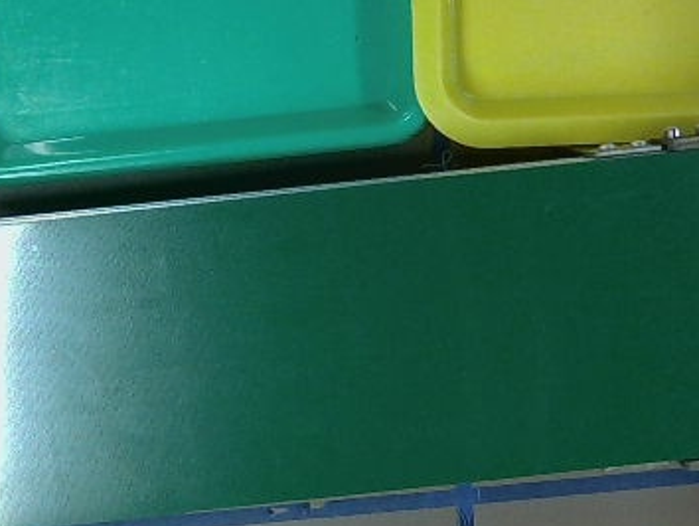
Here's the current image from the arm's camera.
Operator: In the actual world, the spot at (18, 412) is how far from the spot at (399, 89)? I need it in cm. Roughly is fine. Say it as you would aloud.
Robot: Twenty-four centimetres
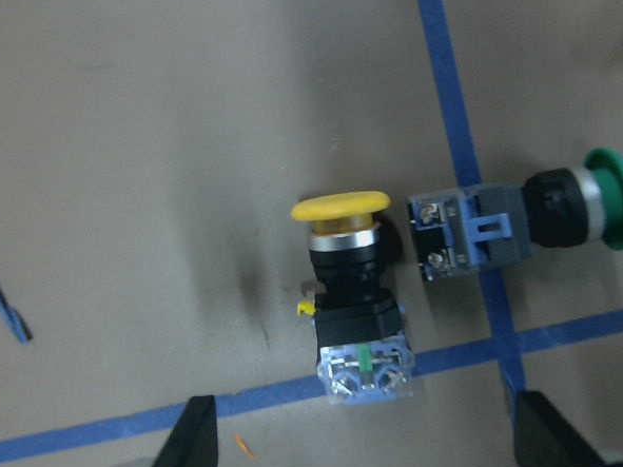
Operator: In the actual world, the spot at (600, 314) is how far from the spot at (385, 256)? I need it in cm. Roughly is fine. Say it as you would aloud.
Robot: Ten centimetres
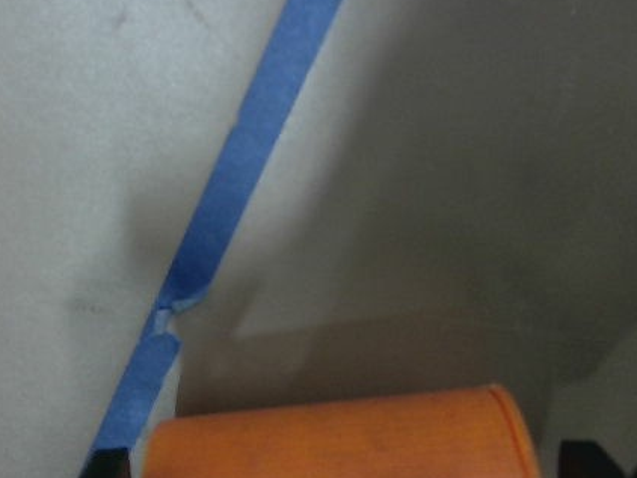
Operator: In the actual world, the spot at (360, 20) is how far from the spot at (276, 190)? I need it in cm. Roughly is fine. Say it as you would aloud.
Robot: Four centimetres
